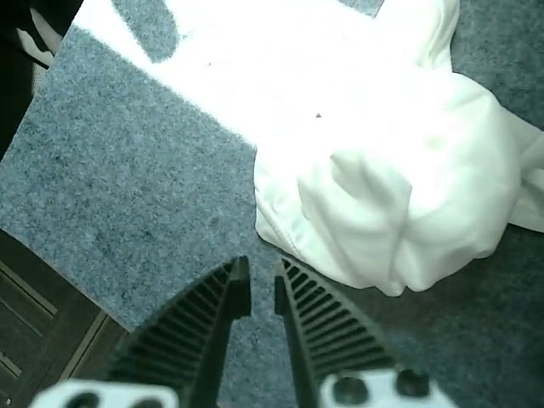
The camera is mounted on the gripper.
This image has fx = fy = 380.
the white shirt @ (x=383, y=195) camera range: 21.0 centimeters
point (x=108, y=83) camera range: 32.5 centimeters
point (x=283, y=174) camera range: 26.9 centimeters
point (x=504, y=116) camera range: 21.1 centimeters
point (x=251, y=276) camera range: 29.5 centimeters
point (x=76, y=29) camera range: 33.2 centimeters
